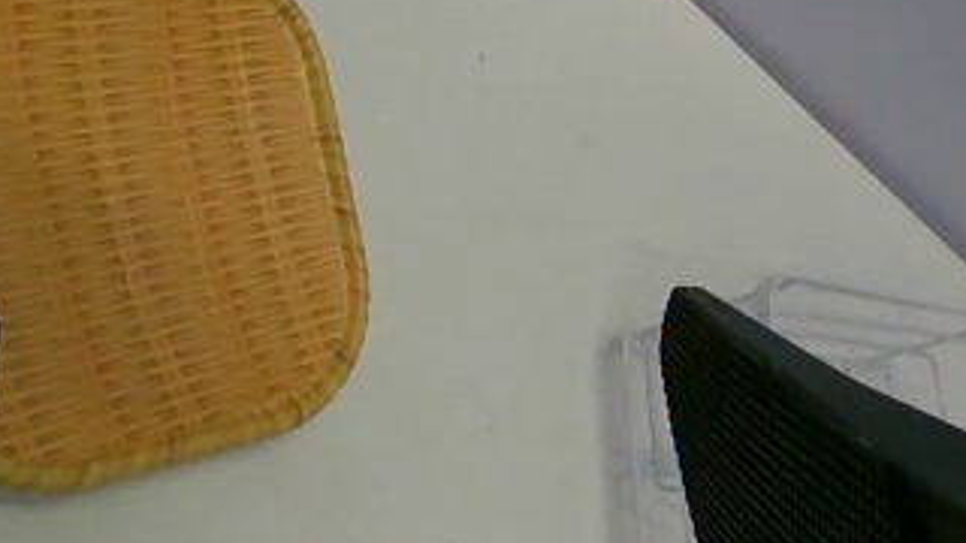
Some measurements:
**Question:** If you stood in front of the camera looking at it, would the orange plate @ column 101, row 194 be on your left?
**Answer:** No

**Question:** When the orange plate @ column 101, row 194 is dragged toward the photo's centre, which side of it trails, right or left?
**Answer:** Left

